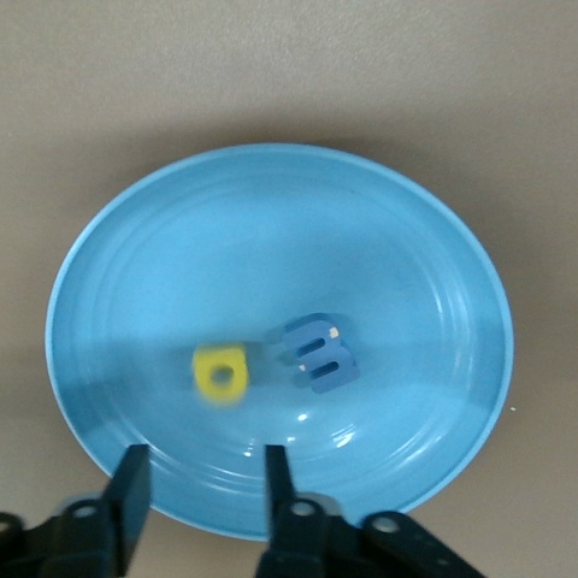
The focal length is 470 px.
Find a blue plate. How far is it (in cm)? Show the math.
Position in the image: (207, 241)
Endpoints: (51, 379), (505, 297)
Apparent size = √((505 − 51)² + (379 − 297)²) = 461 px
Real size ≈ 19.1 cm
Depth = focal length × real size / apparent size = 470 × 19.1 / 461 = 19.5 cm
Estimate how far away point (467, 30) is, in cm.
16.4
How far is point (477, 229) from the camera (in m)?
0.193
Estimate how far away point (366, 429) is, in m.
0.226
